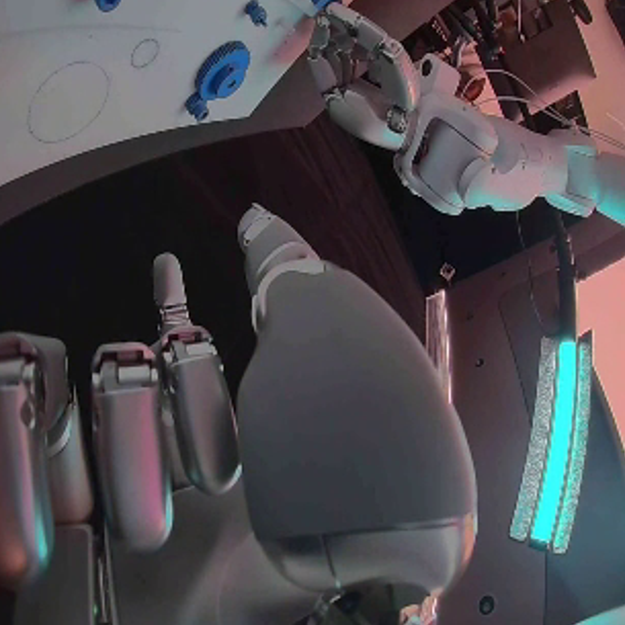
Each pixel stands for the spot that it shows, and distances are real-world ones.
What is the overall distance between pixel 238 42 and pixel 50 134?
0.597ft

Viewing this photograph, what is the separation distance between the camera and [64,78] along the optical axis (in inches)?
3.90

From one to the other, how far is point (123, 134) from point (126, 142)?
0.71 inches

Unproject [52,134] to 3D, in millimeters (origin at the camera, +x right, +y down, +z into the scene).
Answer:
(-177, -107, 121)

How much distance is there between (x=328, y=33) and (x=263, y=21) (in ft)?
0.28

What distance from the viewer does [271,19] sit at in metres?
0.21

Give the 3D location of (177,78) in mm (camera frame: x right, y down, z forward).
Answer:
(-111, -171, 193)

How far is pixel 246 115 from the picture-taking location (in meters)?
0.39

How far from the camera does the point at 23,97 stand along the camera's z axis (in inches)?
3.18

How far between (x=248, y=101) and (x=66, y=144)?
0.27 meters

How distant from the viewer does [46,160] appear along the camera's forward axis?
0.13m

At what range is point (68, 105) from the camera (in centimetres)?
11.7

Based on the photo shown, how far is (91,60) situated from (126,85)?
45 millimetres

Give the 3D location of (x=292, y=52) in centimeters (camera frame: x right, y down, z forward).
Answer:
(-1.2, -26.9, 30.1)

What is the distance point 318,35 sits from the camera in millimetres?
239

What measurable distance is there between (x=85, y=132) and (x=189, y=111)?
11.6 cm

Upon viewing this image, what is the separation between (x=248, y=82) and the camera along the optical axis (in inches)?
11.83

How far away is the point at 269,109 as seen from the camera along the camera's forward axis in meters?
0.45
